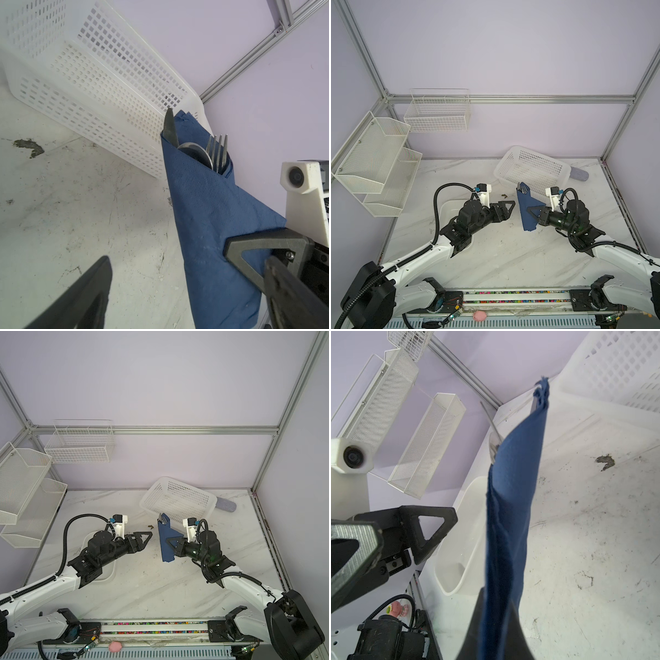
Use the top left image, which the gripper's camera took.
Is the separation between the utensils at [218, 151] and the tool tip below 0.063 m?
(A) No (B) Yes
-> A
